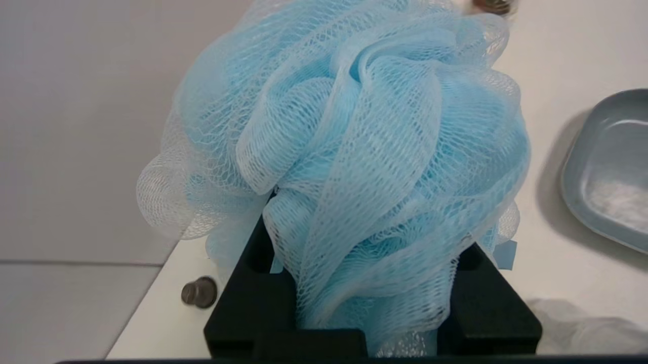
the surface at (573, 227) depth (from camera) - 280 mm
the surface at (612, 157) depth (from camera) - 282 mm
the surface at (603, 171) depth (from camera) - 281 mm
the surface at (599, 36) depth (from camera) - 314 mm
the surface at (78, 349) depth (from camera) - 379 mm
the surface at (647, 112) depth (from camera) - 278 mm
